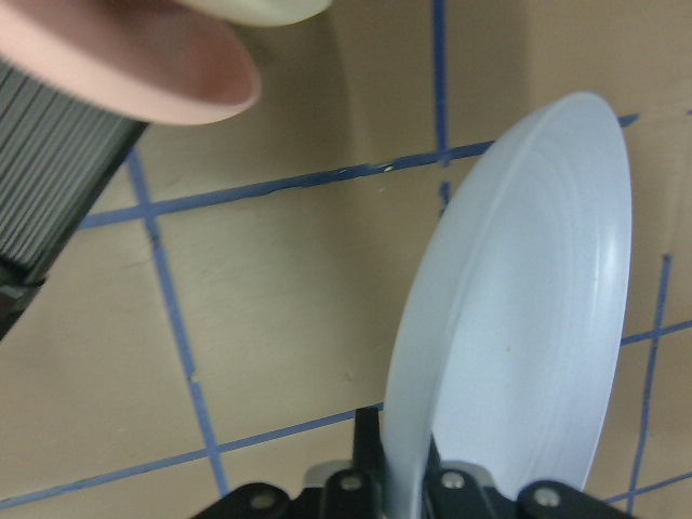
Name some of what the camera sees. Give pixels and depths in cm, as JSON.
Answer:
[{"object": "plate", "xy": [519, 325], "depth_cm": 21.7}]

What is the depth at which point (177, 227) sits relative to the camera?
393mm

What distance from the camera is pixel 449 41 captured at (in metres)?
0.387

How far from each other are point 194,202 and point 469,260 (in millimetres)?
314

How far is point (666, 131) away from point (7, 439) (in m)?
0.644

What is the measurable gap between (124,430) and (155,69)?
347 mm

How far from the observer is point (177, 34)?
0.929 feet

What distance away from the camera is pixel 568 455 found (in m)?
0.241

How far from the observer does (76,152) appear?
335 millimetres

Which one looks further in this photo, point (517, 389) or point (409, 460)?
point (517, 389)

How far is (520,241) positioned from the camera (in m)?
0.199

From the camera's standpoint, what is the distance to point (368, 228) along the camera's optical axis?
1.410 ft

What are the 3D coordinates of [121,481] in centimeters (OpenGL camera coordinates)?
(-21.3, -20.6, -46.9)

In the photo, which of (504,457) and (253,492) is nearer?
(253,492)

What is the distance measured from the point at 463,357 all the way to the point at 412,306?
0.275 ft

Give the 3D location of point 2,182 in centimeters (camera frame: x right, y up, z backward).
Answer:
(-22.8, 5.2, -32.9)

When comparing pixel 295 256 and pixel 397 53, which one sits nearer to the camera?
pixel 397 53

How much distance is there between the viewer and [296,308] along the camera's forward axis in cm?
44.3
